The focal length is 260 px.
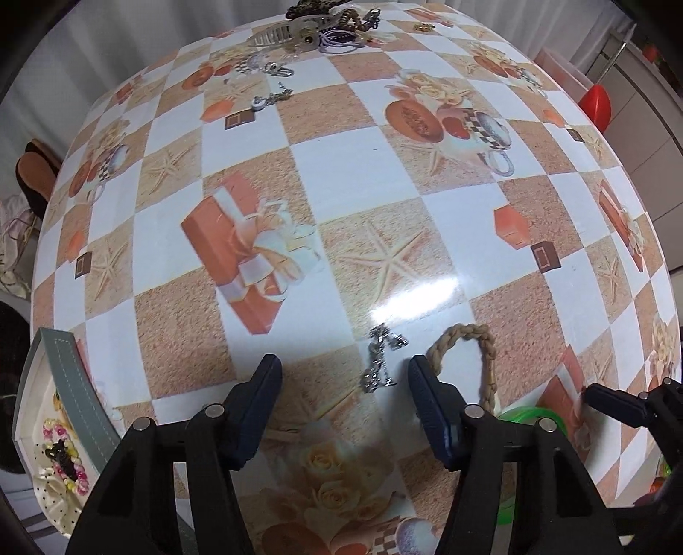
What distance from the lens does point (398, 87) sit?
0.171 m

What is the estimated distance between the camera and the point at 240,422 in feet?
0.225

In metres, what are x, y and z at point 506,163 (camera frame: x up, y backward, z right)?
(0.096, -0.153, 0.122)

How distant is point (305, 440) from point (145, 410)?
102mm

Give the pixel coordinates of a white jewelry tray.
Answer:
[47,431]

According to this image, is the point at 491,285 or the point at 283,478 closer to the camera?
the point at 283,478

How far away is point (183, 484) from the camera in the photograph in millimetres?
104

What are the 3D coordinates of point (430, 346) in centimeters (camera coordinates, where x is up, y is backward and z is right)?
(-2.7, -12.5, 4.3)

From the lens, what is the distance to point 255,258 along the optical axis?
135 millimetres

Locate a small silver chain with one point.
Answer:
(380,361)

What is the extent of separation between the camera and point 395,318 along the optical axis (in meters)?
0.128

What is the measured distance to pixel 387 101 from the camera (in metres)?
0.166

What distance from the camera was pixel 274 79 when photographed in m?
0.177

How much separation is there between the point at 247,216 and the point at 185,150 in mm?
97

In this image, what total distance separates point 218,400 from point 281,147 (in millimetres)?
159

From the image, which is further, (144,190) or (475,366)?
(144,190)

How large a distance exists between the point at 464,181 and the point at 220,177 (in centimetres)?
16.0

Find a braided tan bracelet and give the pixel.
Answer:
(477,354)

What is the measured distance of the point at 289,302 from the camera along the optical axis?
13.0cm
